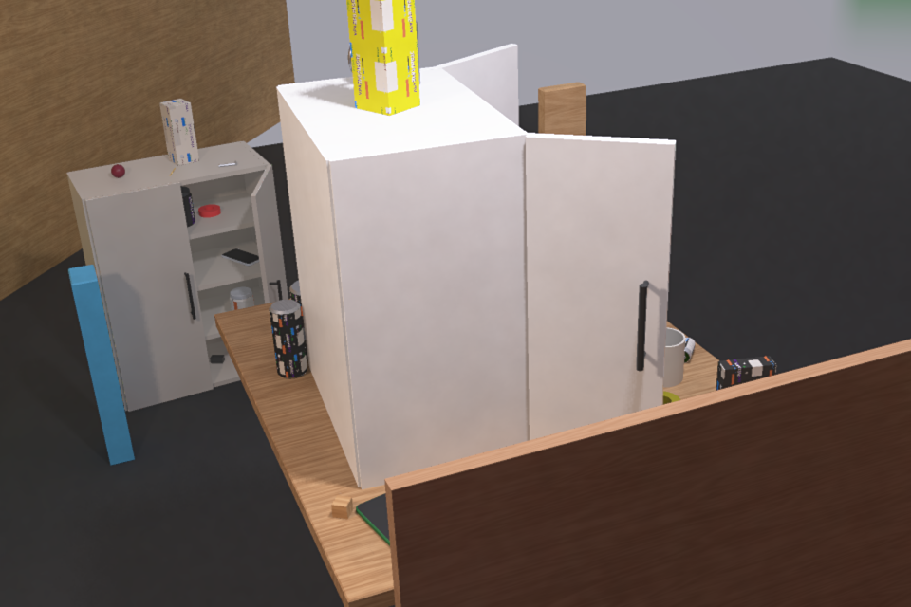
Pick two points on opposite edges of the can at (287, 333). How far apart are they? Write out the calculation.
Physical size: about 14.0 cm
Edge pixels: (283, 299), (293, 377)
Apparent size = sqrt((293 - 283)^2 + (377 - 299)^2) = 79 px
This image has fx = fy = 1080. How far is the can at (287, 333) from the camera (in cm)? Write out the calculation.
Depth = focal length * physical size / apparent size = 1080 * 14.0 / 79 = 191.4 cm
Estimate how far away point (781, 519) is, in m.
1.22
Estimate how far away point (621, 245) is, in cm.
146.5
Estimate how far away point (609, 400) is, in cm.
157.7
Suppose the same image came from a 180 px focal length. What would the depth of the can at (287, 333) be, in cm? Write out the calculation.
Depth = focal length * physical size / apparent size = 180 * 14.0 / 79 = 31.9 cm
